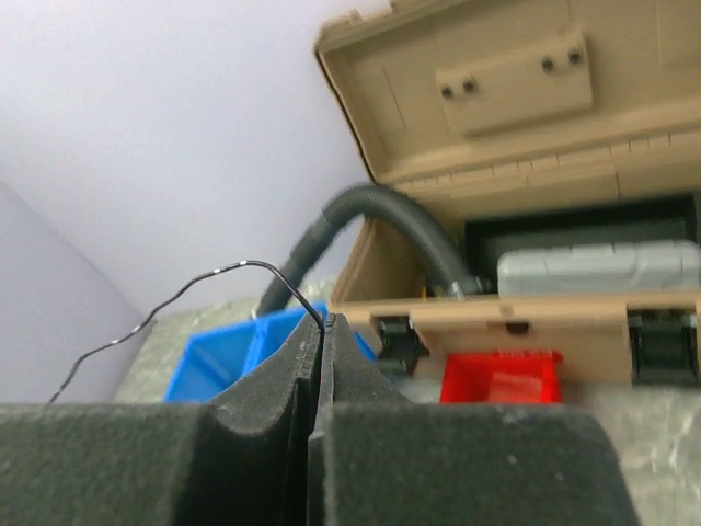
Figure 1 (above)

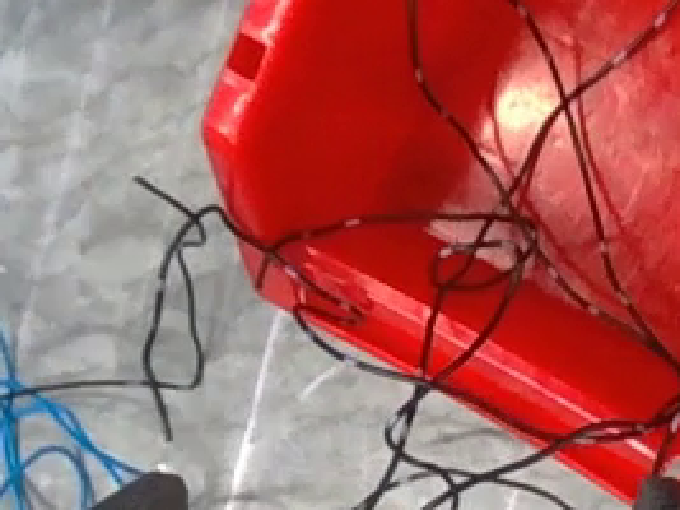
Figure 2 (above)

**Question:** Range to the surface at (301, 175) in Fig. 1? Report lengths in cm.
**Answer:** 78.1

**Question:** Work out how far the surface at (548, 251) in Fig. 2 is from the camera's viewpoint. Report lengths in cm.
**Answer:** 26.3

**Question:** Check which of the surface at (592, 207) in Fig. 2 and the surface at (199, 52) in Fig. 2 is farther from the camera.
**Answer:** surface at (199, 52) in Fig. 2

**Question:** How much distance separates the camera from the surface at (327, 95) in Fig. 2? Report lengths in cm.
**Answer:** 22.4

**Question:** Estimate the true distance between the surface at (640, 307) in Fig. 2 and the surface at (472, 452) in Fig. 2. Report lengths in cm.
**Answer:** 5.8

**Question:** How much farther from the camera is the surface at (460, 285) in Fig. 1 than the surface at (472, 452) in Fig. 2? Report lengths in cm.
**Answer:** 30.1

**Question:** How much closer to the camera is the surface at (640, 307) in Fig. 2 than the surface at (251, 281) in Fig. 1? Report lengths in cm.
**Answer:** 71.6

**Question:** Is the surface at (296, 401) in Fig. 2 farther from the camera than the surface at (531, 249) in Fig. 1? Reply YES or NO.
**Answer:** NO

